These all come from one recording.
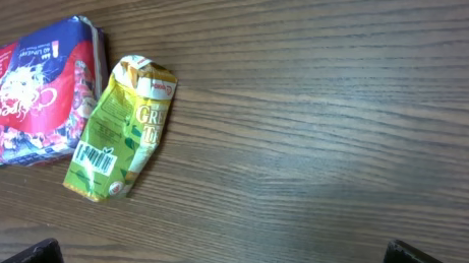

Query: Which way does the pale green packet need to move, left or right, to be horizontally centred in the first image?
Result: right
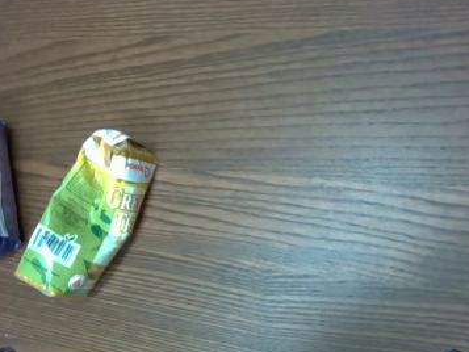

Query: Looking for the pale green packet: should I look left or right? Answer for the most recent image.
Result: left
